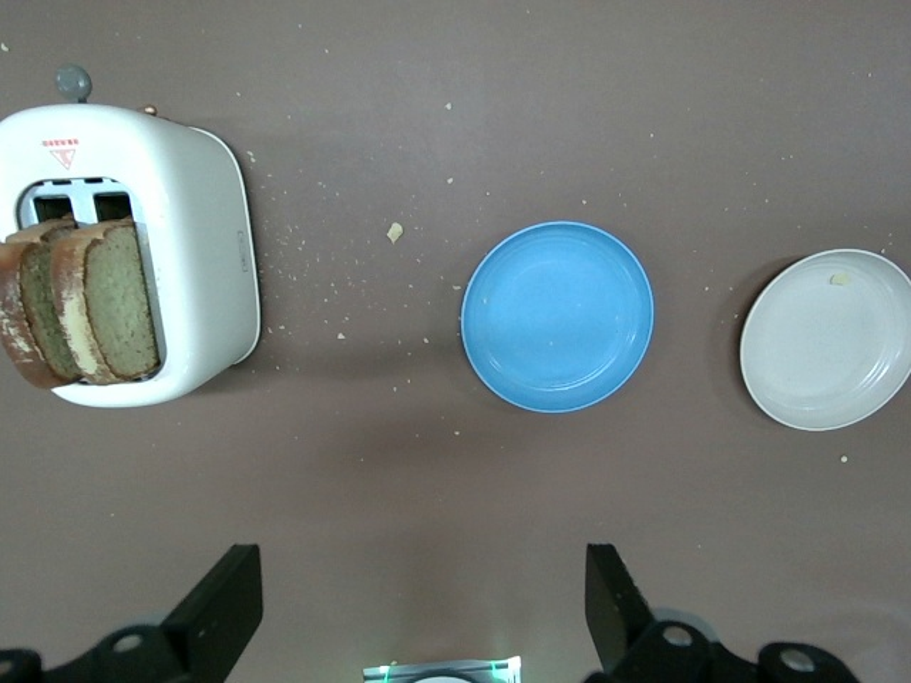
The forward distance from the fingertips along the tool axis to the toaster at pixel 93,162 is 23.5 cm.
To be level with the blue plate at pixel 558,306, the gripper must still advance 42.6 cm.
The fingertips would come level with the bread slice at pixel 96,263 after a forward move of 19.5 cm.
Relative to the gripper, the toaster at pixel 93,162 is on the left.
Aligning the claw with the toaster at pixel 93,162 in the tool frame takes 24.8 cm left and 17.2 cm up.
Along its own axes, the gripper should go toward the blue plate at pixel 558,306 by 11.3 cm right and 6.9 cm up.
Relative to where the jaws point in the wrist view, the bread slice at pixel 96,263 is 9.9 cm up.
